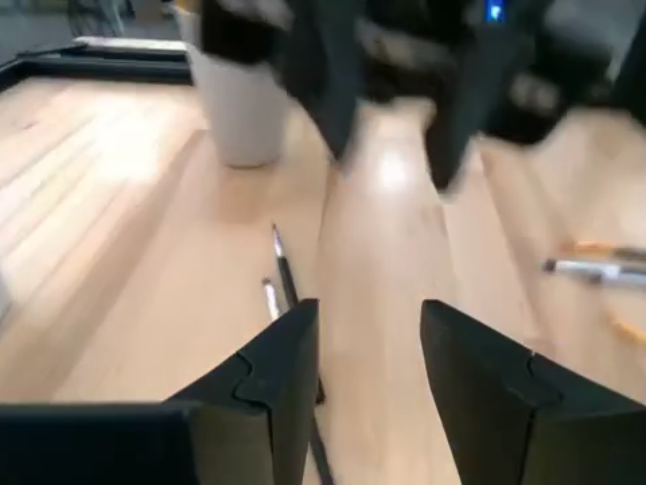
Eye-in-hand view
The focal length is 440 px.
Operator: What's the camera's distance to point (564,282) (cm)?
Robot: 27.4 centimetres
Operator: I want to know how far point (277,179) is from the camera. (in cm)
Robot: 36.4 centimetres
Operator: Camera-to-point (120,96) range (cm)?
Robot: 49.8 centimetres
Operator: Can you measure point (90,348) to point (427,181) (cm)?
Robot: 27.3 centimetres
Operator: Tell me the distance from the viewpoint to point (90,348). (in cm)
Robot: 22.9 centimetres
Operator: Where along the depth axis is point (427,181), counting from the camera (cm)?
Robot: 36.7 centimetres
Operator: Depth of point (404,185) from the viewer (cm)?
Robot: 36.2 centimetres
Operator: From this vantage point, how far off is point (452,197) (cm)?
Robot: 34.9 centimetres
